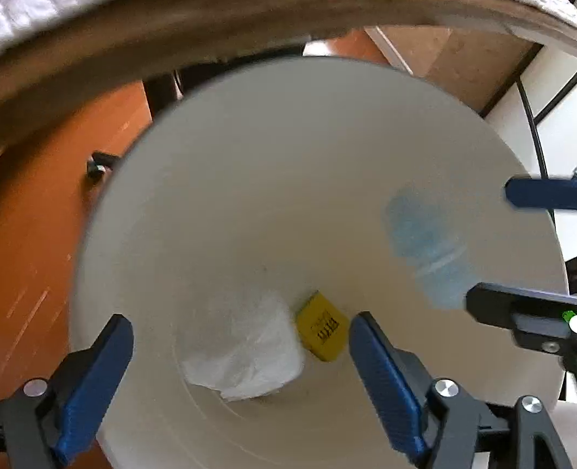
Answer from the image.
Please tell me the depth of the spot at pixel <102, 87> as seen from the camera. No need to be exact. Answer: 60mm
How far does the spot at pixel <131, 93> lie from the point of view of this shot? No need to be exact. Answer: 1010mm
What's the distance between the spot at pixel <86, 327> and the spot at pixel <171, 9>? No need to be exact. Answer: 114mm
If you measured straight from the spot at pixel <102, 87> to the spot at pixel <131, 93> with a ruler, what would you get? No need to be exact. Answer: 1173mm
